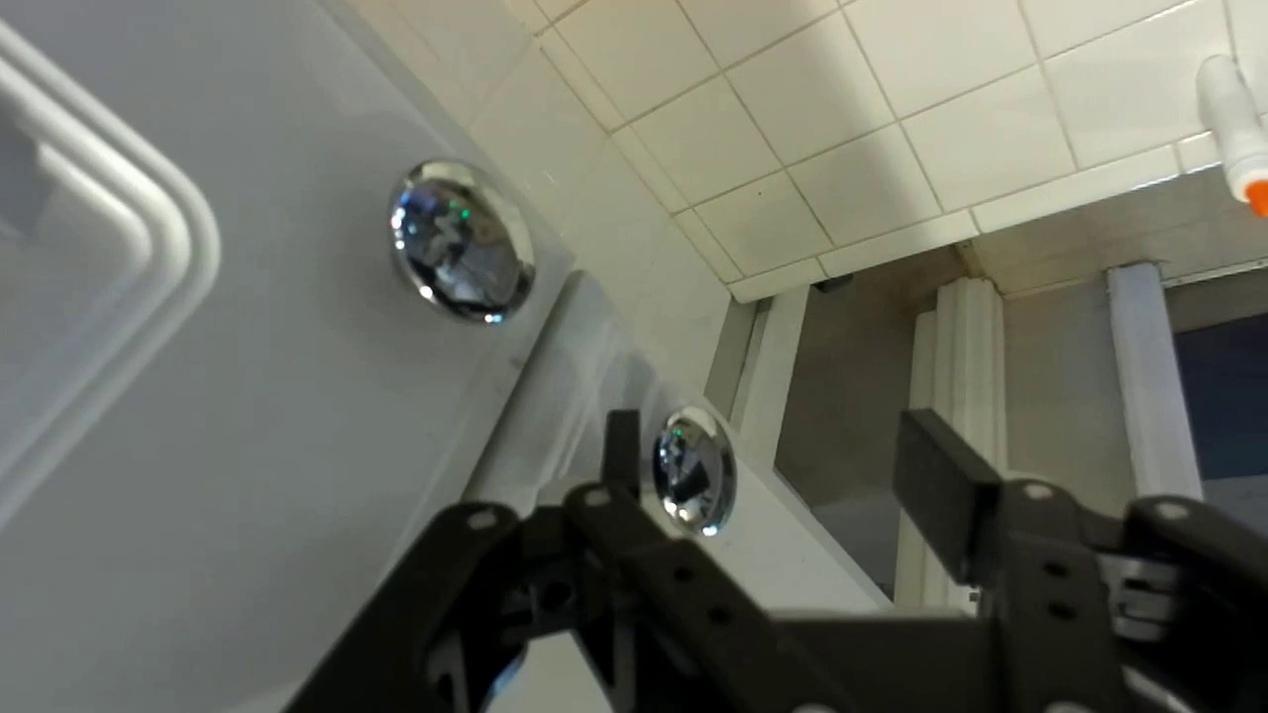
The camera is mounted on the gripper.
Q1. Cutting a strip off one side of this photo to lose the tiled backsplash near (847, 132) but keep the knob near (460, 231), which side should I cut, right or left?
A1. right

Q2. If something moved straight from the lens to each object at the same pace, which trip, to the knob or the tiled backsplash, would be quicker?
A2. the knob

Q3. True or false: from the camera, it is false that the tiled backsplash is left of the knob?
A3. true

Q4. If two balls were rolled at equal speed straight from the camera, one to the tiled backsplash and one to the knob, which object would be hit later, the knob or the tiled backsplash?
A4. the tiled backsplash

